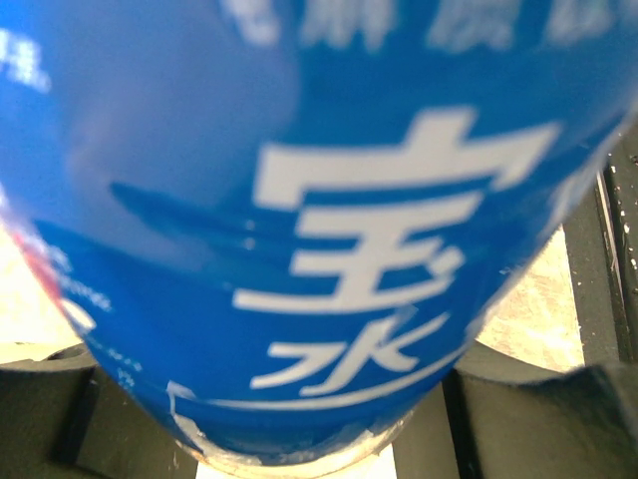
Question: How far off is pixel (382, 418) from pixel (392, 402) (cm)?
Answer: I'd say 0.7 centimetres.

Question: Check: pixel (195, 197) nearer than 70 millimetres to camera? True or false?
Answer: true

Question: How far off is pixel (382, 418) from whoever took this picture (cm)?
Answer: Estimated at 7.1 centimetres.

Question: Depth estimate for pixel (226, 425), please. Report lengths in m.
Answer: About 0.064 metres.

